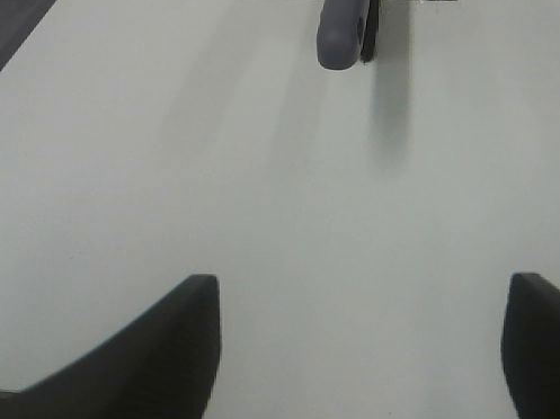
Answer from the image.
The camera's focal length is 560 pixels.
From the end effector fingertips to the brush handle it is 25.2 centimeters.
